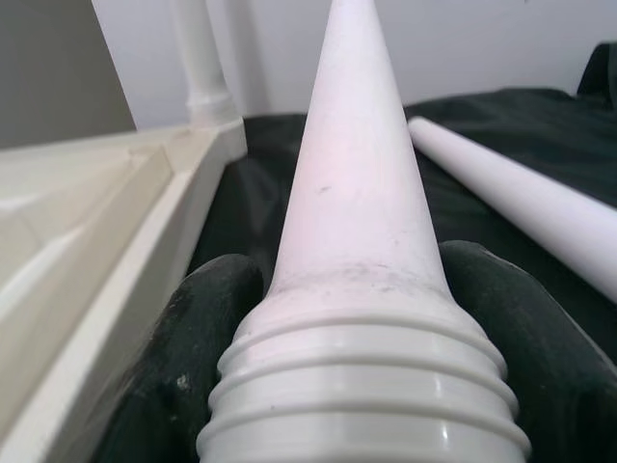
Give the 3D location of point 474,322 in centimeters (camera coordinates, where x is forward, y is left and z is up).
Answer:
(6.0, -2.6, -1.5)

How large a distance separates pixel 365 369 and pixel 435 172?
27.2 centimetres

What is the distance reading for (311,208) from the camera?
0.264ft

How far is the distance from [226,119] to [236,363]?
33.4cm

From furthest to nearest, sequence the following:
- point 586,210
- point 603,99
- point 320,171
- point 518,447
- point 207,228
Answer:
point 603,99 > point 207,228 > point 586,210 > point 320,171 > point 518,447

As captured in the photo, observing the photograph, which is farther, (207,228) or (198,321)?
(207,228)

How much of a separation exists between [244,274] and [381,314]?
3.2 centimetres

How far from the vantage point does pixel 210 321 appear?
0.214 feet

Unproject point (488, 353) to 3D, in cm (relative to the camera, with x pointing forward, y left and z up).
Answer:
(5.9, -2.7, -1.9)

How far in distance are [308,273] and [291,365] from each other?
15 millimetres

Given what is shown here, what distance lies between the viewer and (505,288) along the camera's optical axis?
2.70 inches

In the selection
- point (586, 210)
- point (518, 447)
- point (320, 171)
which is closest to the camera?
point (518, 447)

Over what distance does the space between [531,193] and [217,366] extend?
0.211 meters

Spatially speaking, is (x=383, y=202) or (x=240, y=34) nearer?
(x=383, y=202)

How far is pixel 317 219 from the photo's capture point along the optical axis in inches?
3.04

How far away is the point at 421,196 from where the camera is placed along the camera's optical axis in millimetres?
88

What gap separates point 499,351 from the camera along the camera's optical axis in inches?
2.50

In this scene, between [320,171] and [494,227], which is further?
[494,227]

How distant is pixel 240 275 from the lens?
78mm

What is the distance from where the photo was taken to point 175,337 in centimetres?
6.2

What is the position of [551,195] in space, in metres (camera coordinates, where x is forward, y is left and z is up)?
(0.207, -0.130, 0.016)

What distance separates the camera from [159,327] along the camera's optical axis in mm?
65
